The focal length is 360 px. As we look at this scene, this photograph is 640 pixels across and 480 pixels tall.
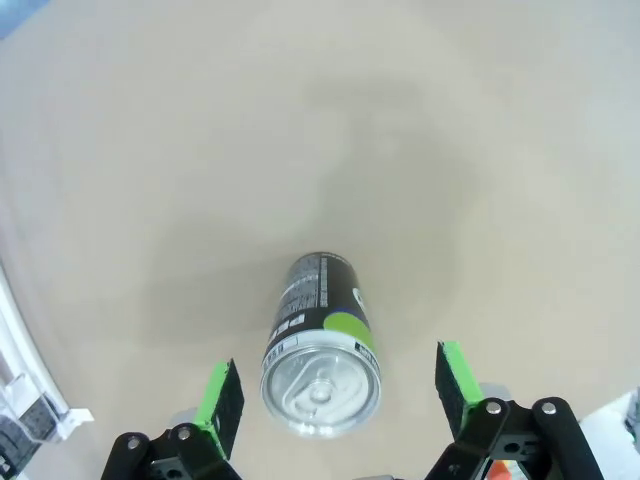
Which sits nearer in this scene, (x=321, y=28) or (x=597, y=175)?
(x=321, y=28)

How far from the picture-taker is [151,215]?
0.27m

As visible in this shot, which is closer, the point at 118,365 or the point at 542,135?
the point at 542,135

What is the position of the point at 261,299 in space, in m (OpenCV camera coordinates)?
(-0.047, 0.043, 0.285)

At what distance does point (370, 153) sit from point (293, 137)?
0.06 m

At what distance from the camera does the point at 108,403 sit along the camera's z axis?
320 millimetres

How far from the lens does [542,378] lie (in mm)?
309

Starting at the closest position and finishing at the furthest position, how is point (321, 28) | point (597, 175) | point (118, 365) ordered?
point (321, 28), point (597, 175), point (118, 365)

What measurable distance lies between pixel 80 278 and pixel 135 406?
0.476 feet

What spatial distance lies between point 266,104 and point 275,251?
0.360ft

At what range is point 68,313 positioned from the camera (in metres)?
0.29

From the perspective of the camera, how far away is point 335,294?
0.568 ft

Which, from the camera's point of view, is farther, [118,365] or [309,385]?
[118,365]

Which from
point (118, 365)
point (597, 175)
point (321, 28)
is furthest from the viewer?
point (118, 365)

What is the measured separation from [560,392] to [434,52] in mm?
362

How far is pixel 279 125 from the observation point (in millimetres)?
250

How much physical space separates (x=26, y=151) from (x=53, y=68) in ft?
0.27

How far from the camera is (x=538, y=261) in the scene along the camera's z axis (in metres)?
0.28

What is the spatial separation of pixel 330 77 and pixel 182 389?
30.0 cm

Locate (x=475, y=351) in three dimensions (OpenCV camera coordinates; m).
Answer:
(0.140, 0.095, 0.298)

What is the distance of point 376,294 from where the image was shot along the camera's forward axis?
283 millimetres

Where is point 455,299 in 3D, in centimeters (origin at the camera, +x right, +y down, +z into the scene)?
(11.2, 4.4, 28.4)

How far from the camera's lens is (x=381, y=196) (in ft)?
0.86
